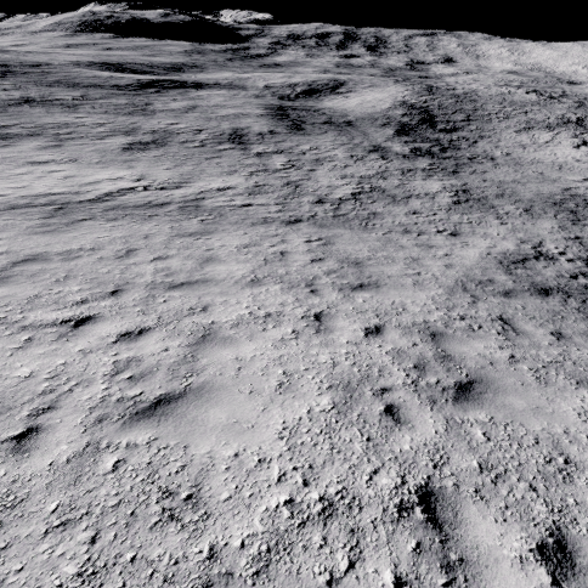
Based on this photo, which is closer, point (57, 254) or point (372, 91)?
point (57, 254)

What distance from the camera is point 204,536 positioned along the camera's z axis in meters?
3.13

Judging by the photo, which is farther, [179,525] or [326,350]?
[326,350]

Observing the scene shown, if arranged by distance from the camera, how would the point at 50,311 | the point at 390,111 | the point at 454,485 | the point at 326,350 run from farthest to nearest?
1. the point at 390,111
2. the point at 50,311
3. the point at 326,350
4. the point at 454,485

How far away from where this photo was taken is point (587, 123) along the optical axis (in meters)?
49.2

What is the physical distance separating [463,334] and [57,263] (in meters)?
9.03

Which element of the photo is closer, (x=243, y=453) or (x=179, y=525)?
(x=179, y=525)

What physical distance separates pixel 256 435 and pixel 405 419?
6.03 feet

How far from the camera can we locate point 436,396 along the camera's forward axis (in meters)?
5.32

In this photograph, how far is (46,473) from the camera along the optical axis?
11.8 ft

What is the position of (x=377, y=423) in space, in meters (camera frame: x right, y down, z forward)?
(0.99, 1.55, 4.61)

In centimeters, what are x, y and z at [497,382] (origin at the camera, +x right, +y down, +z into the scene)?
(308, 134, 589)

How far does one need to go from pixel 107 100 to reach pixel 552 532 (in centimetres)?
4960

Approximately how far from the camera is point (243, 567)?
291cm

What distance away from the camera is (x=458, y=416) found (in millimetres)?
4955

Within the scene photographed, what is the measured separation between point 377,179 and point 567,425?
21.2m

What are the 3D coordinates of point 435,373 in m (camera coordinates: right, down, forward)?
(2.15, 1.21, 5.89)

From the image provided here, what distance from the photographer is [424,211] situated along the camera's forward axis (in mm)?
18890

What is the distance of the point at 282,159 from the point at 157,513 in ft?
84.6

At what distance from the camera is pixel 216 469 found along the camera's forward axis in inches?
149

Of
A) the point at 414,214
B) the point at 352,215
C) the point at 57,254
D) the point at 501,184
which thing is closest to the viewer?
the point at 57,254

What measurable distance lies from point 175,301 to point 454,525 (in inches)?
233

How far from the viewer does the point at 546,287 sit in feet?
37.5
